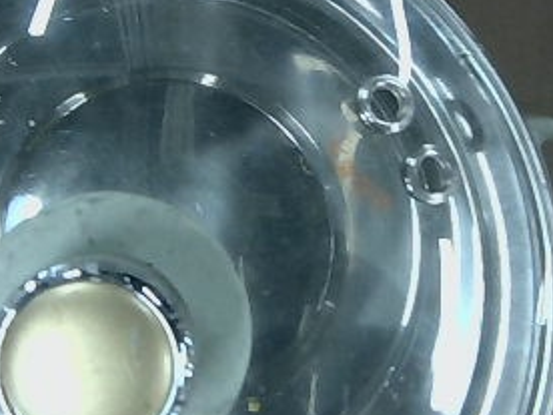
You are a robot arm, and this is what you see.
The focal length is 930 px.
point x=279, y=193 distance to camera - 352 millimetres
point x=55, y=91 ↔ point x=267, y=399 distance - 140 millimetres
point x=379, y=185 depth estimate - 347 millimetres
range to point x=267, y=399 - 356 millimetres
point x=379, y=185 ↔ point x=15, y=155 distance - 137 millimetres
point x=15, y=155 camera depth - 351 millimetres
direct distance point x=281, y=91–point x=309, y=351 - 99 millimetres
